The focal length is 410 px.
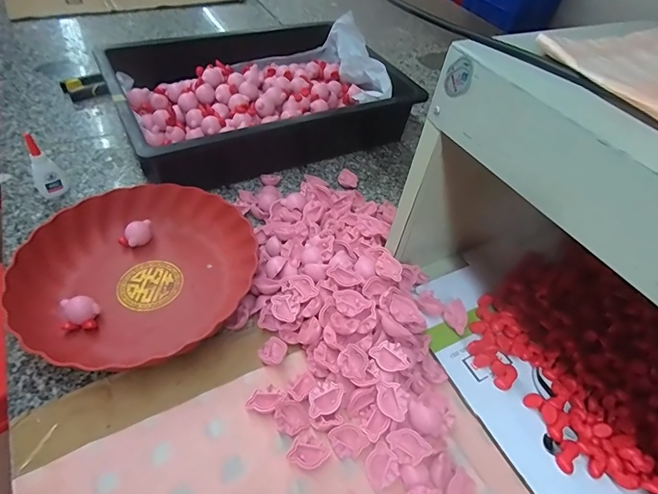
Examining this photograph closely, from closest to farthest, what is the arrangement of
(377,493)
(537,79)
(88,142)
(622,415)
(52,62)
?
(537,79)
(377,493)
(622,415)
(88,142)
(52,62)

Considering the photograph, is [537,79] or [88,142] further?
[88,142]

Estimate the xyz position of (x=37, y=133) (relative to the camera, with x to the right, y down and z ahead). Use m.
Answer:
(-0.436, -0.170, 0.613)

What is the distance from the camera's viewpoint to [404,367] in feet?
1.268

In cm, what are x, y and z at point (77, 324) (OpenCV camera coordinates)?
(-24.9, 7.7, 40.5)

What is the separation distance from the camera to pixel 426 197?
15.47 inches

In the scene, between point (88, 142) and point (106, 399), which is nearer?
point (106, 399)

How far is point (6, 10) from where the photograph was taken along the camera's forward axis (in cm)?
81.8

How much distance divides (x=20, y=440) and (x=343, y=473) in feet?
0.893

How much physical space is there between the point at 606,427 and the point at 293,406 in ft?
0.952

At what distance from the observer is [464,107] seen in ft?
0.997

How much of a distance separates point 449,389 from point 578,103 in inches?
10.99

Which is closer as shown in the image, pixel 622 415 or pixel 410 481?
pixel 410 481

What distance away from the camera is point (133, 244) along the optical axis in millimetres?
479

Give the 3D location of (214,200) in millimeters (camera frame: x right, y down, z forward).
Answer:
(-142, -58, 507)

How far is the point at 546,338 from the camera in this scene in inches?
17.36

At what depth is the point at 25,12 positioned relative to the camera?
85.8 centimetres

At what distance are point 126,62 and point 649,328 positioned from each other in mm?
810

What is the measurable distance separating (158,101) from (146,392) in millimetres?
430

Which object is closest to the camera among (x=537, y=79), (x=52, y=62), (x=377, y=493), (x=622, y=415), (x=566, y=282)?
(x=537, y=79)

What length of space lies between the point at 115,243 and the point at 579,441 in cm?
52.9

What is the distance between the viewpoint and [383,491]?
33.7cm

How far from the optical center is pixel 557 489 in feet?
1.160
